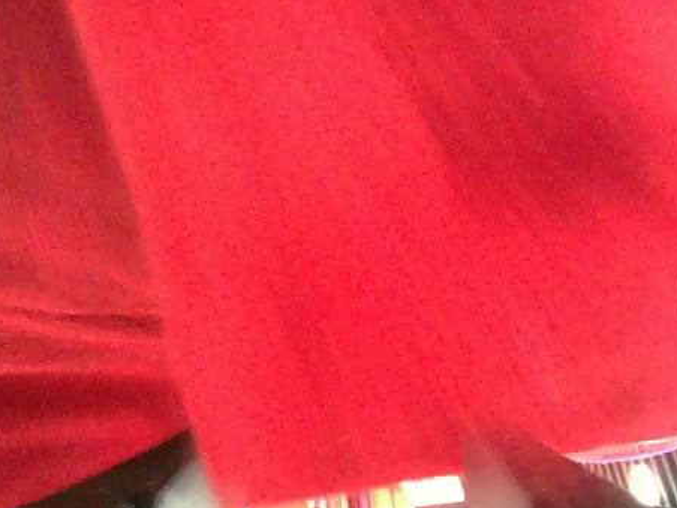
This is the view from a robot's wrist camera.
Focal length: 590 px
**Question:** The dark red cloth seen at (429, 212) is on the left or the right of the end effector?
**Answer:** right

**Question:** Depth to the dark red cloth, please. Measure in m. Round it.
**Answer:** 0.13 meters

